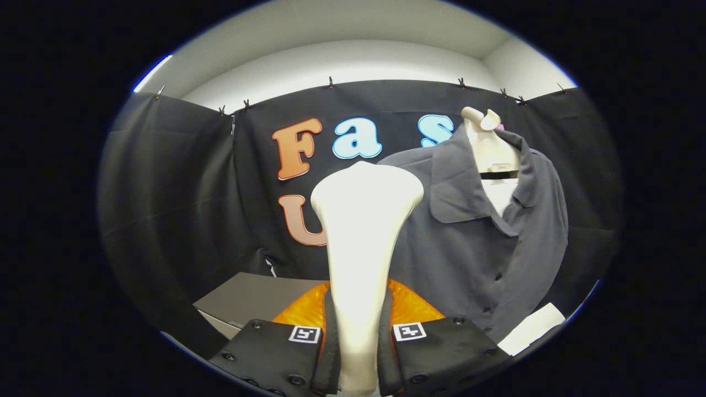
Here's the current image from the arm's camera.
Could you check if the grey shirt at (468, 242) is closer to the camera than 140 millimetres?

no

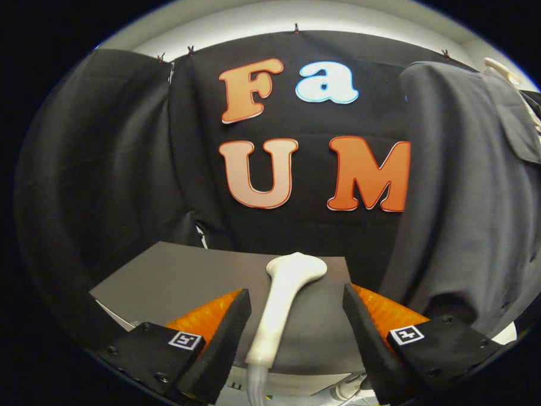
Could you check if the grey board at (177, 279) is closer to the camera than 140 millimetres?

no

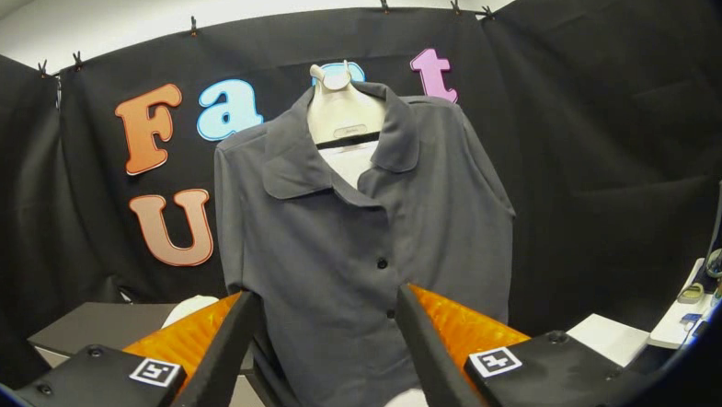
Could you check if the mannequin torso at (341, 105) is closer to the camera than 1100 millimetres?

yes

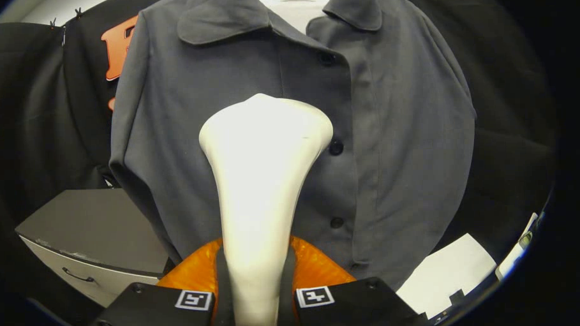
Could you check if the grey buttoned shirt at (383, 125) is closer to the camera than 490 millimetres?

yes

